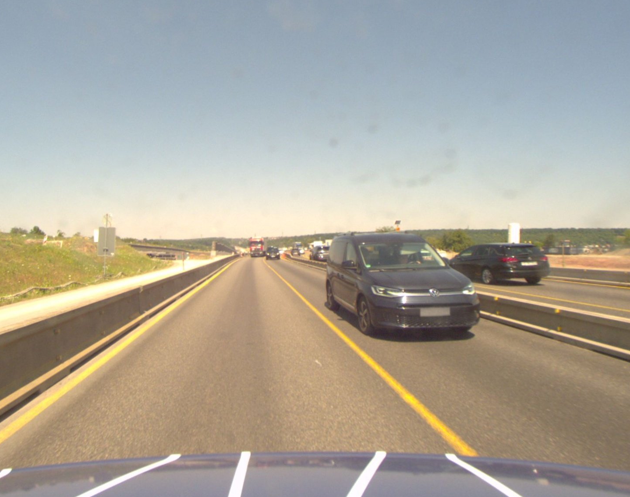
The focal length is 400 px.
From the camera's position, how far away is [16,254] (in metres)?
23.0

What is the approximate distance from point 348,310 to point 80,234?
59675 millimetres

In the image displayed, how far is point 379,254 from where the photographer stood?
962 centimetres

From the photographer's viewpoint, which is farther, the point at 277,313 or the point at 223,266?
the point at 223,266

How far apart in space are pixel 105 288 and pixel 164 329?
37.1ft

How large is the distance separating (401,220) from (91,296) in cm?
2732

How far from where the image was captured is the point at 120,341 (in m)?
6.60

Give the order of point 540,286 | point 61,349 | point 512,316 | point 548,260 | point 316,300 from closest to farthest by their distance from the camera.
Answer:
point 61,349
point 512,316
point 316,300
point 548,260
point 540,286

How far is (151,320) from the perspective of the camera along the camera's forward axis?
29.5 feet

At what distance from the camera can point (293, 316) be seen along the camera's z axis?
965cm

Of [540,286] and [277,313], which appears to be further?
[540,286]

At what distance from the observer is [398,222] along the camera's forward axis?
3623 cm

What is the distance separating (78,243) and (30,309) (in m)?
47.9

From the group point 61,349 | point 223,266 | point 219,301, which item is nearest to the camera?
point 61,349

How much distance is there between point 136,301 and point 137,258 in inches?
1586

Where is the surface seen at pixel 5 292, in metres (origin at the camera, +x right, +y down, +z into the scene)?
(-14.19, 2.02, 15.98)

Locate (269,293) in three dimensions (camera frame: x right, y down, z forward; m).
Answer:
(-1.77, 1.63, 14.29)

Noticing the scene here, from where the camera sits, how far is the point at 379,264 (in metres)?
10.0

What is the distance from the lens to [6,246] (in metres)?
23.0

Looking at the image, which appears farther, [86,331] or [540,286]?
[540,286]

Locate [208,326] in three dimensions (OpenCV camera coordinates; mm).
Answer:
(-2383, 1703, 8404)

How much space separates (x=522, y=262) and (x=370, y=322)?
751 cm

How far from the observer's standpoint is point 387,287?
785cm
